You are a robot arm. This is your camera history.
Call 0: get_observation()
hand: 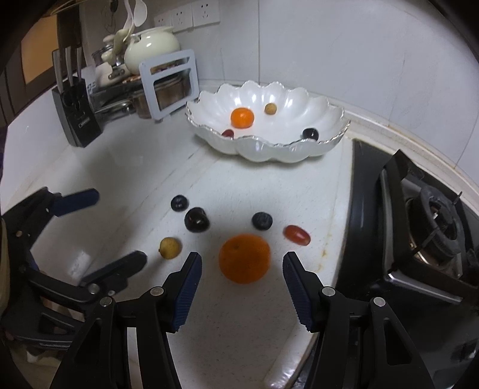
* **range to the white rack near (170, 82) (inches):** 15
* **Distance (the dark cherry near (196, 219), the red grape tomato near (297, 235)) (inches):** 4
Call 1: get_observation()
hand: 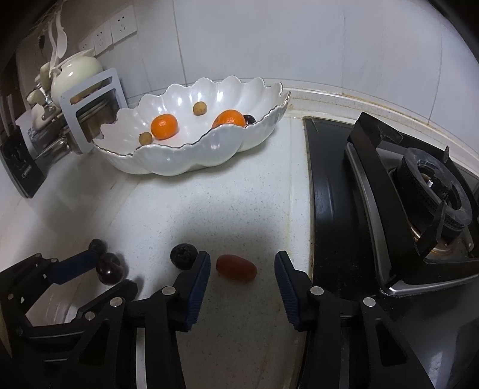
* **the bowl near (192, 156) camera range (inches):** 6
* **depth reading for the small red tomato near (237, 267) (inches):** 5
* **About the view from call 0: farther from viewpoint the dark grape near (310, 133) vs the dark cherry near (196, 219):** dark grape
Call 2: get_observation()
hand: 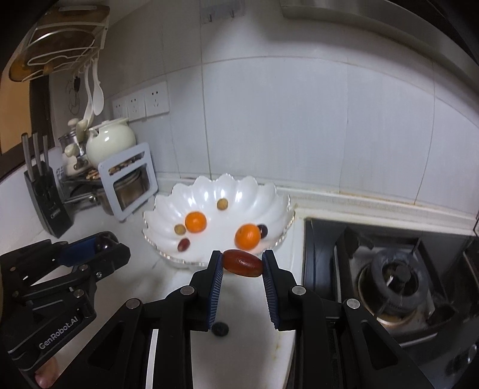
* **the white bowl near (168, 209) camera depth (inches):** 15
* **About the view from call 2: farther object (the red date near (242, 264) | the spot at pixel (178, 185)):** spot at pixel (178, 185)
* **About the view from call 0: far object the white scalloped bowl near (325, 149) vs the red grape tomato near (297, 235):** white scalloped bowl
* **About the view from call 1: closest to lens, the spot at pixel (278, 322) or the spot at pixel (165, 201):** spot at pixel (278, 322)
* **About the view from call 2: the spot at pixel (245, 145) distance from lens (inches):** 17
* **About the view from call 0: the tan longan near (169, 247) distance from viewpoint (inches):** 7
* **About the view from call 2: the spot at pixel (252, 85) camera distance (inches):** 14
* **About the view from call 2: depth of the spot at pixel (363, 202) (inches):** 15
